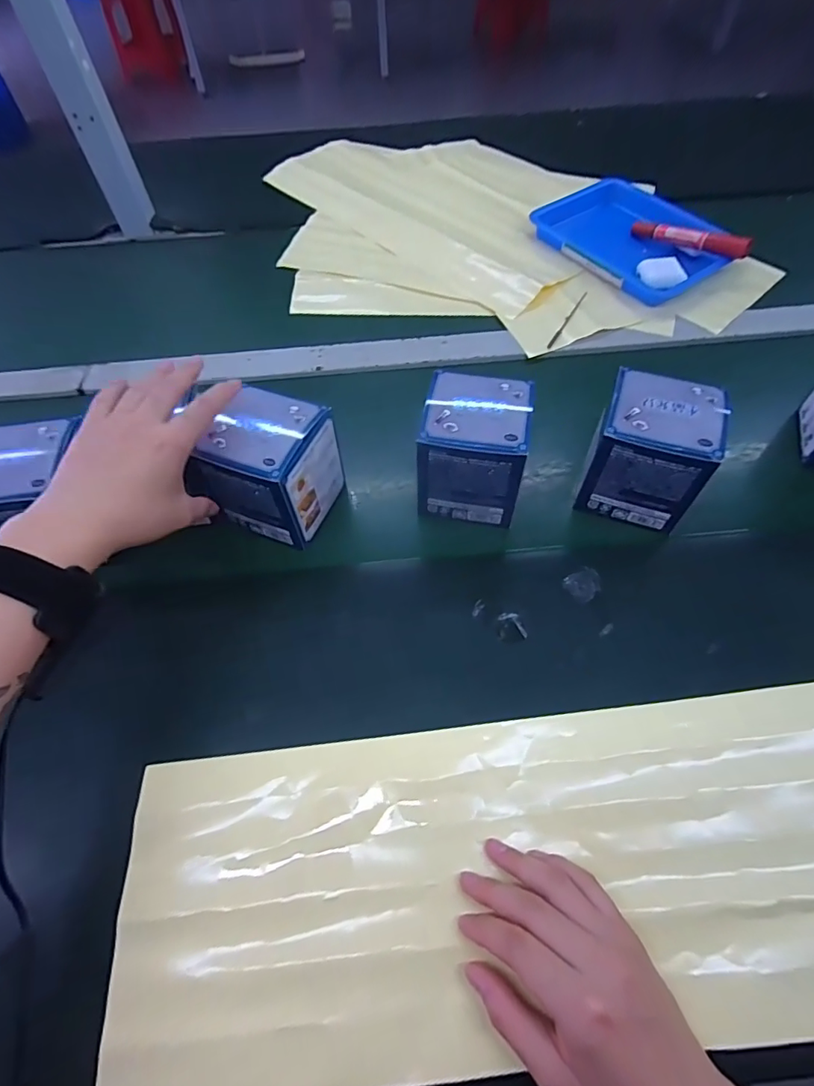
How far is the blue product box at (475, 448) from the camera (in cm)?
40.9
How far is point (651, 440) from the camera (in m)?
0.363
